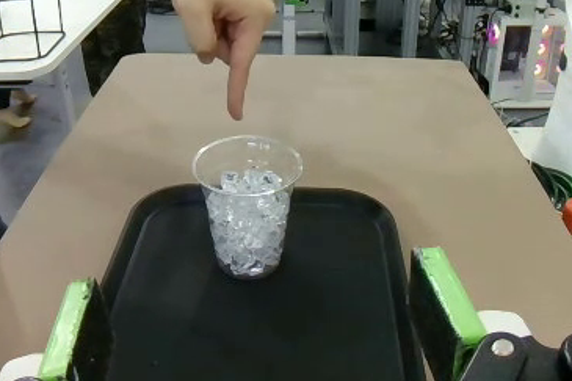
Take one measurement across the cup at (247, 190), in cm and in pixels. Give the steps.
Physical size ≈ 12.8 cm
Endpoints: (247, 135), (247, 278)
Apparent size = 278 − 135 = 143 px
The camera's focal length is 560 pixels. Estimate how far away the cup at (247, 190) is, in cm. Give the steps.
Depth = focal length × physical size / apparent size = 560 × 12.8 / 143 = 50.1 cm
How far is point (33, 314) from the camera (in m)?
0.45
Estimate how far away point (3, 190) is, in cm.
201.4
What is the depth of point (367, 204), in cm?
57.7
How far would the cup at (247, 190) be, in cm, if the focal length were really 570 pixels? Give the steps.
Depth = focal length × physical size / apparent size = 570 × 12.8 / 143 = 51.0 cm
